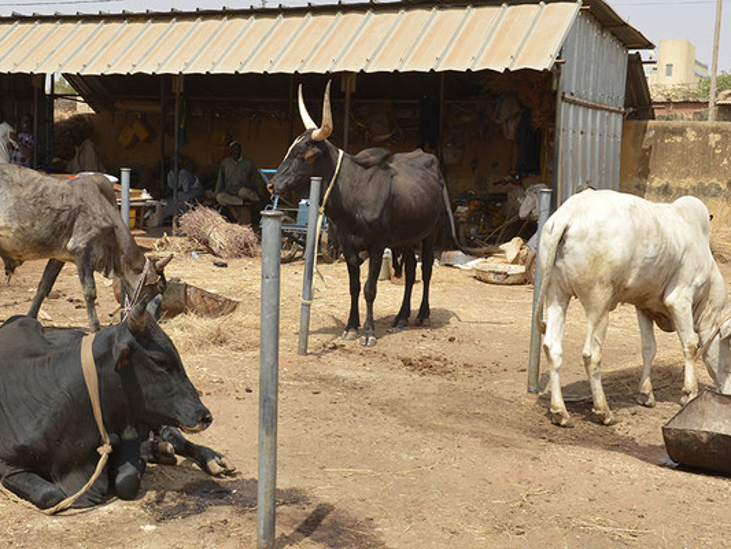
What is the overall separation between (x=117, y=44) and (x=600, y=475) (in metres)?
13.9

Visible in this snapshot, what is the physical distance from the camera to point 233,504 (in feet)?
14.6

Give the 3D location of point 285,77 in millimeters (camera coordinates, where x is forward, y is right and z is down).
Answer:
(18457, -1617, -4004)

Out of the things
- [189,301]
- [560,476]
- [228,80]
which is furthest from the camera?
[228,80]

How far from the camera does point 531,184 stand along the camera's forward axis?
16179 mm

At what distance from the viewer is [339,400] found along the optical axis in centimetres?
664

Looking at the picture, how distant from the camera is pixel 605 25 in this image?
51.6 ft

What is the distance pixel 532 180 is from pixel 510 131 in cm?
104

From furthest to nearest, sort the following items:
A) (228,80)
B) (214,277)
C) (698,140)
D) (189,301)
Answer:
(228,80)
(698,140)
(214,277)
(189,301)

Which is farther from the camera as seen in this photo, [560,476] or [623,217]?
[623,217]

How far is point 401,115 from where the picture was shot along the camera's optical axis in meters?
17.6

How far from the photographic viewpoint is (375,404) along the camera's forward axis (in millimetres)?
6582

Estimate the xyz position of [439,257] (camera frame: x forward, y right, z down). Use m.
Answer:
(14.71, 1.21, -0.28)

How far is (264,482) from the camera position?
3835 millimetres

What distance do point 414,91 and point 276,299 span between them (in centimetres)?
1431

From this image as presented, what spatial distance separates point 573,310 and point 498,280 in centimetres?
195

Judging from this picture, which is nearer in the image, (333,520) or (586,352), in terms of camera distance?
(333,520)

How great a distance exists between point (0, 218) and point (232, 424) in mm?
3429

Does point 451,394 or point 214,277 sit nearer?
point 451,394

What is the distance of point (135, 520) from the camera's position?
4154 millimetres

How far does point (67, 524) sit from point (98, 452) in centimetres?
37

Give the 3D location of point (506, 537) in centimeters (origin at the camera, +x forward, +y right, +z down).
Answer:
(416, 65, 121)

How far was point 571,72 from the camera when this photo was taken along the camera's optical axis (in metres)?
13.9
